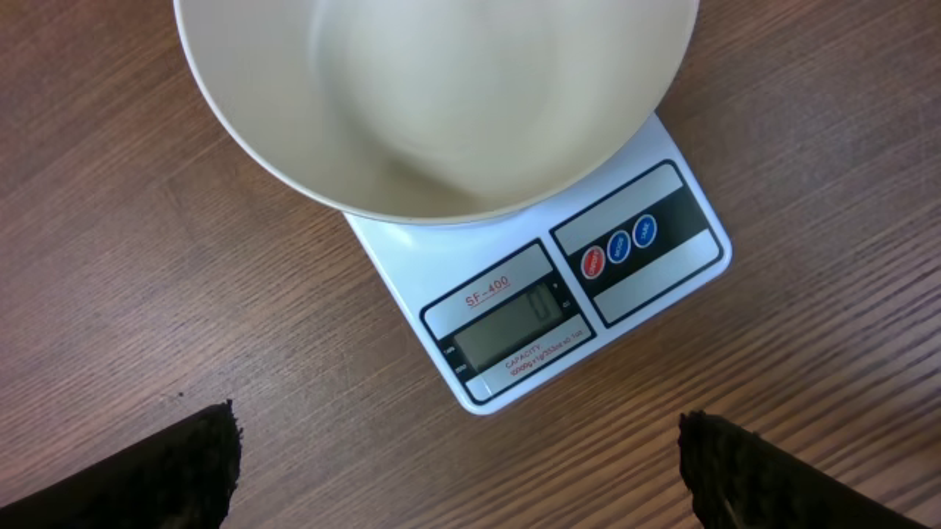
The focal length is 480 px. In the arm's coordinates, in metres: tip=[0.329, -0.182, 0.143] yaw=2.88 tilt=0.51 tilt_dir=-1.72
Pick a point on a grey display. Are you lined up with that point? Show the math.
Grey display: at (527, 316)
Going straight down, the gripper lands at: (484, 349)
Gap right in the picture ≈ 0.020 m
Gap up in the picture ≈ 0.017 m
Picture right, in the arm's axes = (cos(yaw), sin(yaw)) = (cos(2.88), sin(2.88)) = (-0.966, 0.259)
Picture up, in the arm's axes = (-sin(yaw), cos(yaw)) = (-0.259, -0.966)
Move = gap right × picture right + gap up × picture up = 0.020 × (-0.966, 0.259) + 0.017 × (-0.259, -0.966) = (-0.024, -0.011) m
New position = tip + move = (0.329, -0.182) + (-0.024, -0.011) = (0.305, -0.193) m
Distance to move = √((-0.024)² + (-0.011)²) = 0.026 m
Lined up (within 0.02 m)? 0.026 ≥ 0.02, so no
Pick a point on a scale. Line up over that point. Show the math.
Scale: at (524, 287)
Going straight down, the gripper lands at: (484, 349)
Gap right in the picture ≈ 0.019 m
Gap up in the picture ≈ 0.031 m
Picture right, in the arm's axes = (cos(yaw), sin(yaw)) = (cos(2.88), sin(2.88)) = (-0.966, 0.259)
Picture up, in the arm's axes = (-sin(yaw), cos(yaw)) = (-0.259, -0.966)
Move = gap right × picture right + gap up × picture up = 0.019 × (-0.966, 0.259) + 0.031 × (-0.259, -0.966) = (-0.026, -0.025) m
New position = tip + move = (0.329, -0.182) + (-0.026, -0.025) = (0.303, -0.207) m
Distance to move = √((-0.026)² + (-0.025)²) = 0.036 m
Lined up before moving (within 0.02 m)? 0.036 ≥ 0.02, so no
